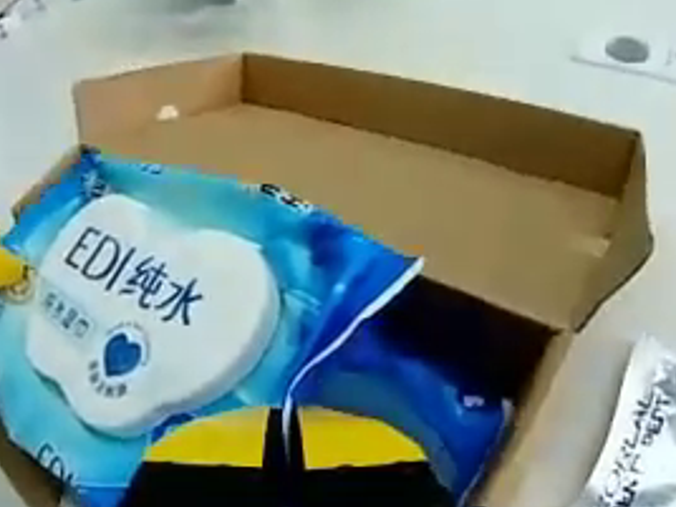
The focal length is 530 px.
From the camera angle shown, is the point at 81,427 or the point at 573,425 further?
the point at 573,425

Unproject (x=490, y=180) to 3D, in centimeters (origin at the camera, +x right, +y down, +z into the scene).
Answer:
(8.6, -3.9, 28.7)

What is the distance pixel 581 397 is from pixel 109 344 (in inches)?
8.07

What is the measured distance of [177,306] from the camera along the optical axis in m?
0.150

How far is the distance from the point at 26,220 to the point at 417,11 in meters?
0.425

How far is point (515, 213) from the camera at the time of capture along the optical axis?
247 mm

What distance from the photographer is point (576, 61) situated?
1.252 feet

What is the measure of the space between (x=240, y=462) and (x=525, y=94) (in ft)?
1.175

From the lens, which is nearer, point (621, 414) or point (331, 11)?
point (621, 414)

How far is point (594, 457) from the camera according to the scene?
21.0 centimetres

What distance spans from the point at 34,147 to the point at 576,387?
54.9 cm

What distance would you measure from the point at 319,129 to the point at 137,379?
0.248 metres

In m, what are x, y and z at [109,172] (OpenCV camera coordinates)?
(-0.090, -0.031, 0.195)

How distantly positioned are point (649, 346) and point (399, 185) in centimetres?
15.7

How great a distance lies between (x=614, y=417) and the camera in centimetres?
21.6

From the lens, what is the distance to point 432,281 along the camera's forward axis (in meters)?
0.186

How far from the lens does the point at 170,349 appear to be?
14.3 centimetres

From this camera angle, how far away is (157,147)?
304 mm

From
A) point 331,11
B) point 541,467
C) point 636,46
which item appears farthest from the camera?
point 331,11

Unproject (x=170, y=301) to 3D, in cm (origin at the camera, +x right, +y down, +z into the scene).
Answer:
(-4.9, 1.5, 15.1)

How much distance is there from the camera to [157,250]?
0.532 ft

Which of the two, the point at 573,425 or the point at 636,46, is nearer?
the point at 573,425

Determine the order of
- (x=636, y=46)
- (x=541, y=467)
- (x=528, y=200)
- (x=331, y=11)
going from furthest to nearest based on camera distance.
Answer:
(x=331, y=11) > (x=636, y=46) > (x=528, y=200) > (x=541, y=467)
